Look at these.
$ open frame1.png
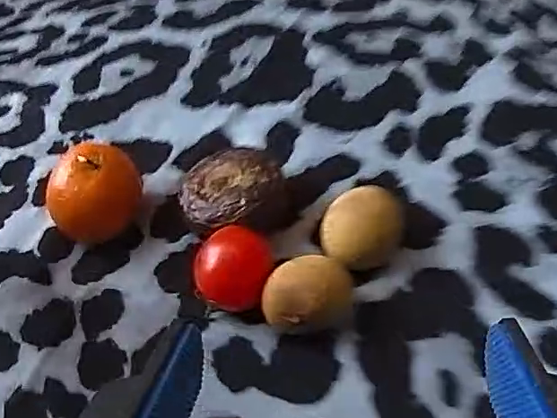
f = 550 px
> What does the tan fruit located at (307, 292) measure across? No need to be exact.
1 in
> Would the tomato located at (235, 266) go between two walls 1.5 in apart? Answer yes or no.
yes
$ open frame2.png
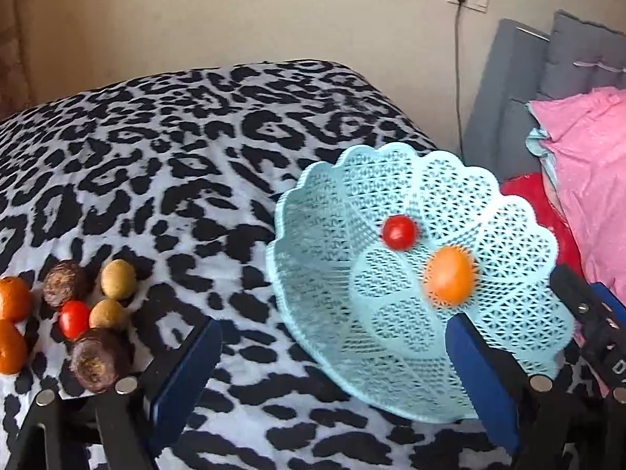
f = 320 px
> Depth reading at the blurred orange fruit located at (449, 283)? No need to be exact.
9 in
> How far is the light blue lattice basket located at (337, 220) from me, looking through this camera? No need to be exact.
10 in
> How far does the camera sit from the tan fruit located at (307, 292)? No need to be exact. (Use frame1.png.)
6 in
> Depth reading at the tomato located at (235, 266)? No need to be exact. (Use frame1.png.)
7 in
